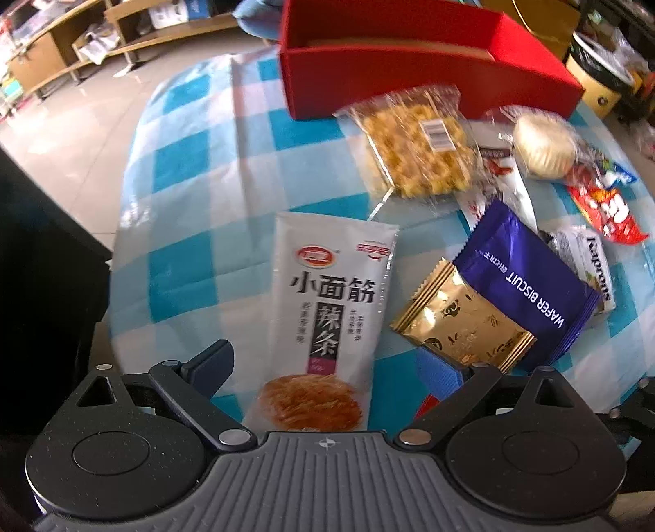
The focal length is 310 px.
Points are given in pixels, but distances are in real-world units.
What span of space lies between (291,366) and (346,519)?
0.106 meters

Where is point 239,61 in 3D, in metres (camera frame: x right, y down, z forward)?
(-0.099, -0.242, 0.273)

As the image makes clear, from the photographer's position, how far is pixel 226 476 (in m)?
0.047

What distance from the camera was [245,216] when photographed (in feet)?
0.646

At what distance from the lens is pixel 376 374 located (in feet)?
0.536

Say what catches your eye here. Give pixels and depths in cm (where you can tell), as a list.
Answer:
- blue checked cloth (197, 164): 21.8 cm
- white gluten-strip packet (328, 311): 15.5 cm
- purple wafer biscuit pack (528, 278): 15.6 cm
- gold packet (463, 323): 16.0 cm
- red box (409, 53): 17.0 cm
- red packet (606, 205)

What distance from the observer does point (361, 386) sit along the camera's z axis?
145mm

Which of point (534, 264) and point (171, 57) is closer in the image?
point (534, 264)

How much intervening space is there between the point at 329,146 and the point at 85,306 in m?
0.345

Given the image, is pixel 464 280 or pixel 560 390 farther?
pixel 464 280

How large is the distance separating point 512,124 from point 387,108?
0.358ft

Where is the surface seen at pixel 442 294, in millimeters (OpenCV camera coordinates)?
(66, 11, 167)

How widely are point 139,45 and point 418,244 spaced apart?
1.133m

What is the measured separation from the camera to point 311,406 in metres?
0.139

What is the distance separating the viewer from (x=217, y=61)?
0.909 ft

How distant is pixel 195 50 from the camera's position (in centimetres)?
77.6

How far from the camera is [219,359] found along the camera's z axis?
115 mm
